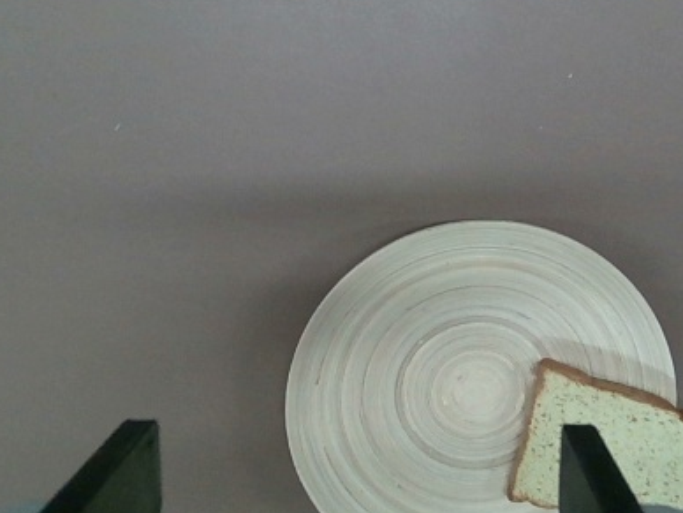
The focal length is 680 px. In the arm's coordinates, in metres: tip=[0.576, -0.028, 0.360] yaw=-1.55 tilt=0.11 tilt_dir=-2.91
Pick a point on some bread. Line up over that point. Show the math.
Bread: pixel (660, 445)
Where the gripper would land: (382, 167)
Gap right in the image ≈ 0.205 m
Gap up in the image ≈ -0.205 m
Image right, in the arm's axes = (cos(yaw), sin(yaw)) = (cos(-1.55), sin(-1.55)) = (0.021, -1.000)
Image up, in the arm's axes = (-sin(yaw), cos(yaw)) = (1.000, 0.021)
Move = gap right * image right + gap up * image up = 0.205 * (0.021, -1.000) + (-0.205) * (1.000, 0.021) = (-0.201, -0.209) m
Goal = tip + move = (0.576, -0.028) + (-0.201, -0.209) = (0.375, -0.237) m
Distance to move = sqrt((-0.201)^2 + (-0.209)^2) = 0.290 m
Lined up to begin with (within 0.02 m)? 0.290 >= 0.02, so no
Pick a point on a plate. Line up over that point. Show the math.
Plate: pixel (411, 378)
Where the gripper would land: (382, 167)
Gap right in the image ≈ 0.020 m
Gap up in the image ≈ -0.168 m
Image right, in the arm's axes = (cos(yaw), sin(yaw)) = (cos(-1.55), sin(-1.55)) = (0.021, -1.000)
Image up, in the arm's axes = (-sin(yaw), cos(yaw)) = (1.000, 0.021)
Move = gap right * image right + gap up * image up = 0.020 * (0.021, -1.000) + (-0.168) * (1.000, 0.021) = (-0.168, -0.024) m
Goal = tip + move = (0.576, -0.028) + (-0.168, -0.024) = (0.408, -0.052) m
Distance to move = sqrt((-0.168)^2 + (-0.024)^2) = 0.170 m
Lined up to begin with (within 0.02 m)? 0.170 >= 0.02, so no
